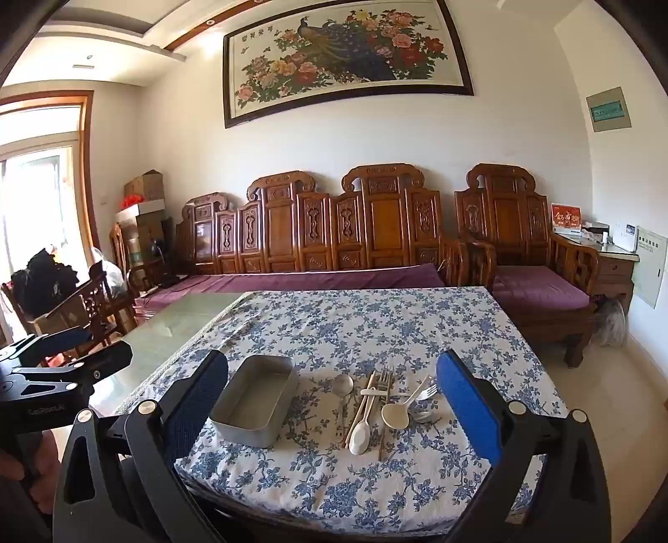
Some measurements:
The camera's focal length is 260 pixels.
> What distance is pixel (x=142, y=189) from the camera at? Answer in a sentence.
The camera is 5.6 feet from pixel (x=142, y=189).
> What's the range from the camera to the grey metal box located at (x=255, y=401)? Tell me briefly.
1.6 feet or so.
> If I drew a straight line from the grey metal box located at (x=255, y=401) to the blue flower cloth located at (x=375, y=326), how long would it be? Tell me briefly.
roughly 1.3 feet
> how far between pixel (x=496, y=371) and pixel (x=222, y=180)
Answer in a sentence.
My estimate is 6.7 feet.
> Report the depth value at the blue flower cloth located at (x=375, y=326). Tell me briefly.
Somewhere near 2.4 feet.
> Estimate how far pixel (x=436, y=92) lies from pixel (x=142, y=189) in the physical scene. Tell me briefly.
approx 7.9 feet
